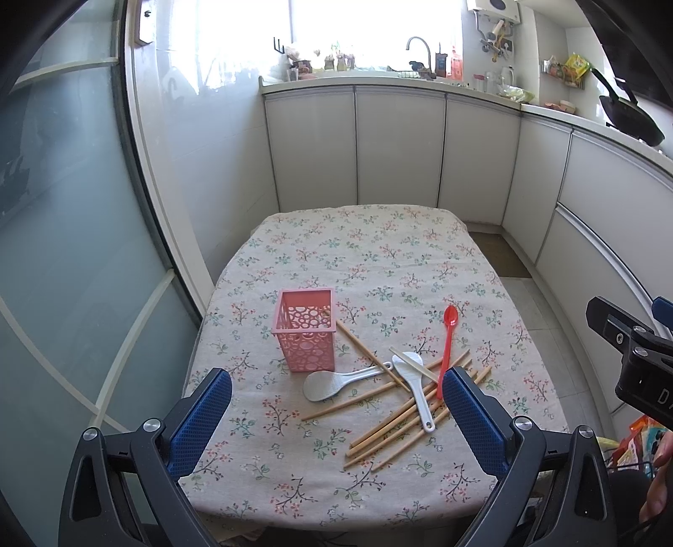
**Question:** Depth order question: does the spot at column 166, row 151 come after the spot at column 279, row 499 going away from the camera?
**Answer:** Yes

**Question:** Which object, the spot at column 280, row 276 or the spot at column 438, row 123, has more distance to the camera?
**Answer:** The spot at column 438, row 123

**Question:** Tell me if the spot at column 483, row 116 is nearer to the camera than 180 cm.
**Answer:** Yes

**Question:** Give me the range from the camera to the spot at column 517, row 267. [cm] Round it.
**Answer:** 106 cm

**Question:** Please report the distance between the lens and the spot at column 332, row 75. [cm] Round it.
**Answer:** 119 cm

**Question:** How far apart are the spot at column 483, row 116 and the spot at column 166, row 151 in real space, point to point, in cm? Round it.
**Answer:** 124 cm

